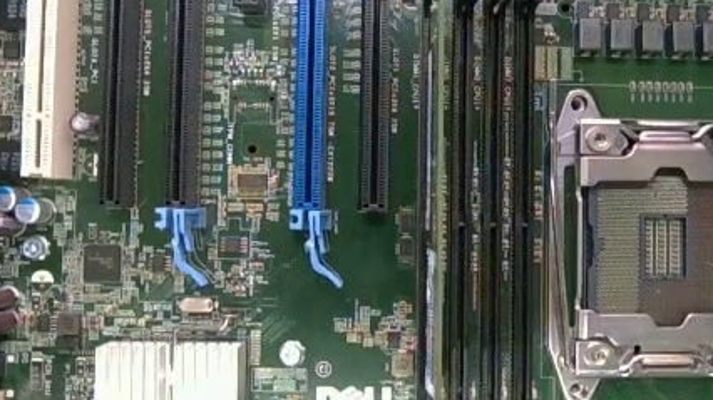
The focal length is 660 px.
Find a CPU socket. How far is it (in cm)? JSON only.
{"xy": [666, 282], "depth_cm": 21.5}
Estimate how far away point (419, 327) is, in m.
0.214
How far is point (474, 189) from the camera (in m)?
0.216
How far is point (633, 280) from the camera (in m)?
0.215
